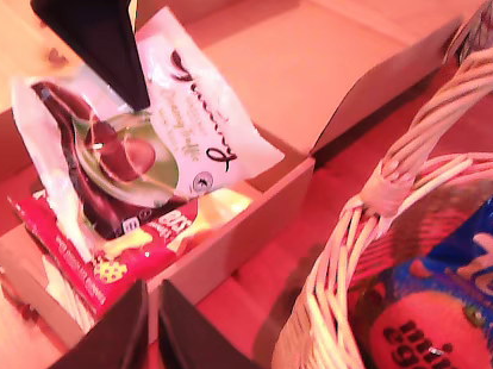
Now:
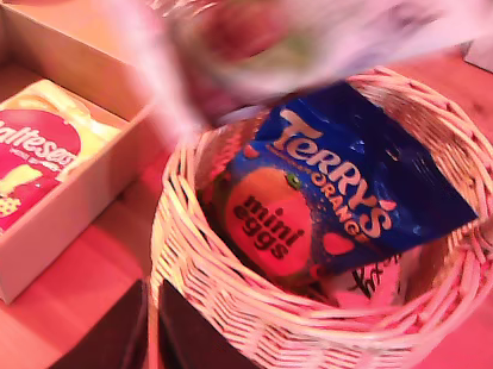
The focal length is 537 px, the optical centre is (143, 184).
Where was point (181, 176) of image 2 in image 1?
[329, 291]
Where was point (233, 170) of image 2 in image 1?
[391, 286]
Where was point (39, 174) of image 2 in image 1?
[150, 239]
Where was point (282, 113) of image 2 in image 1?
[477, 237]
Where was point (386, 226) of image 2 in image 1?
out of view
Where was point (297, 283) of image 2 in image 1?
out of view
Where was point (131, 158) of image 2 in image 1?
[254, 235]
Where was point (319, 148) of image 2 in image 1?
out of view
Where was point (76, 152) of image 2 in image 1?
[193, 218]
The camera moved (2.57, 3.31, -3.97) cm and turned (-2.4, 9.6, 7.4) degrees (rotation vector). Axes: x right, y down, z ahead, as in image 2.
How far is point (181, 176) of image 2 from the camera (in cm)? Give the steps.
Match in image 1: (329, 291)
Lens distortion: small
Corrected for the turn = (329, 291) rotated by (2.4, -9.6, -7.4) degrees = (242, 246)
Shift in y = 246 - 176 = 70 px
Pixels from centre = 246 - 184 = 62 px
Depth = (focal length * move down - pixels from centre * move ahead) / shift = (537 * 3.31 - 62 * (-3.97)) / 70 = (1777.47 - (-246.14)) / 70 = 2023.61 / 70 = 28.9 cm
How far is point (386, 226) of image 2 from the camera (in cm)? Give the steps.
Match in image 1: out of view, so can't triangulate
Depth: about 27.7 cm
